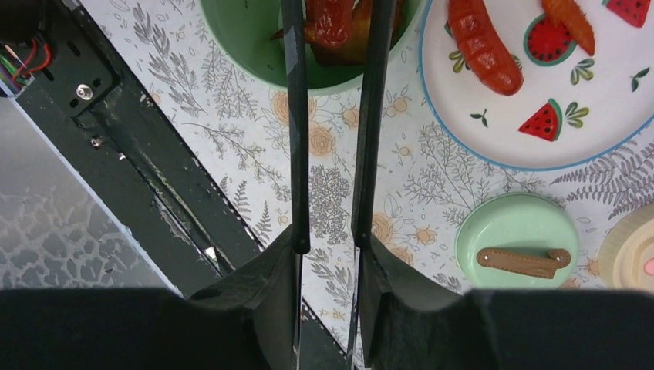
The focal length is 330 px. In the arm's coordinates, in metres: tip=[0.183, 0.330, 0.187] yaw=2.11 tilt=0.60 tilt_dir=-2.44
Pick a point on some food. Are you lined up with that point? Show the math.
Food: at (487, 55)
Where the gripper would land if lowered straight down: (351, 155)
Gap right in the image ≈ 0.105 m
Gap up in the image ≈ 0.086 m
Image right, in the arm's axes = (cos(yaw), sin(yaw)) = (cos(2.11), sin(2.11)) = (-0.513, 0.858)
Image up, in the arm's axes = (-sin(yaw), cos(yaw)) = (-0.858, -0.513)
Move = gap right × image right + gap up × image up = 0.105 × (-0.513, 0.858) + 0.086 × (-0.858, -0.513) = (-0.128, 0.046) m
New position = tip + move = (0.183, 0.330) + (-0.128, 0.046) = (0.055, 0.376) m
Length of the move = √((-0.128)² + 0.046²) = 0.136 m
Lined up (within 0.02 m)? 0.136 ≥ 0.02, so no
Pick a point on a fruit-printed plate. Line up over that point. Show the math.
Fruit-printed plate: at (580, 108)
Where the gripper would land if lowered straight down: (351, 155)
Gap right in the image ≈ 0.194 m
Gap up in the image ≈ 0.046 m
Image right, in the arm's axes = (cos(yaw), sin(yaw)) = (cos(2.11), sin(2.11)) = (-0.513, 0.858)
Image up, in the arm's axes = (-sin(yaw), cos(yaw)) = (-0.858, -0.513)
Move = gap right × image right + gap up × image up = 0.194 × (-0.513, 0.858) + 0.046 × (-0.858, -0.513) = (-0.139, 0.143) m
New position = tip + move = (0.183, 0.330) + (-0.139, 0.143) = (0.044, 0.473) m
Length of the move = √((-0.139)² + 0.143²) = 0.199 m
Lined up before moving (within 0.02 m)? 0.199 ≥ 0.02, so no
